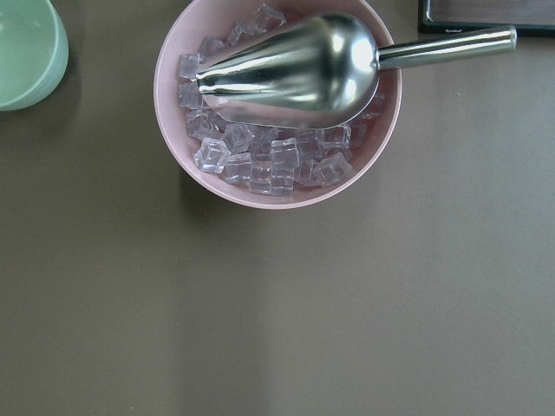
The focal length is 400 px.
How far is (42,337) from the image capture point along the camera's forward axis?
41.1 cm

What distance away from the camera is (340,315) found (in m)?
0.40

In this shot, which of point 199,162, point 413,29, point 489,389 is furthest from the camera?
point 413,29

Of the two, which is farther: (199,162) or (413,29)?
(413,29)

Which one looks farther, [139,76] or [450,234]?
[139,76]

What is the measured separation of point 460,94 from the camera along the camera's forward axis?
407 mm

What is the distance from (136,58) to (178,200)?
160mm

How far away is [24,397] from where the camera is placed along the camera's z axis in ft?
1.33

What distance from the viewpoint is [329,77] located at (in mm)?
300

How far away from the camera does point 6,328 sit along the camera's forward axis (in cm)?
41.3

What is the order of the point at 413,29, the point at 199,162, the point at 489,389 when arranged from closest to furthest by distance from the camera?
the point at 199,162
the point at 489,389
the point at 413,29

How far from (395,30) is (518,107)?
0.478 ft

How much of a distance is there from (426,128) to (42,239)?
1.350 feet

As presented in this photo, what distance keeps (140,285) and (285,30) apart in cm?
28.0

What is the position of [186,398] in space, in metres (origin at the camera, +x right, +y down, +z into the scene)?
(-0.092, 0.191, 0.399)

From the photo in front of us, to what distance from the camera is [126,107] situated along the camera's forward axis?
1.392 feet

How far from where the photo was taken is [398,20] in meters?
0.42

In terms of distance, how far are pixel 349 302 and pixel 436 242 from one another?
10.5cm

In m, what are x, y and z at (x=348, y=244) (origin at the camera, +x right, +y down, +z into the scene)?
(0.070, 0.038, 0.402)

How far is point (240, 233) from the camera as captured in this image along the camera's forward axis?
1.340 feet

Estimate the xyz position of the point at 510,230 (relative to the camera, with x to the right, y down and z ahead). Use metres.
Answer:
(0.228, 0.024, 0.395)

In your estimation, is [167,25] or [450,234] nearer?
[450,234]

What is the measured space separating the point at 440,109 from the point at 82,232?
0.39 meters
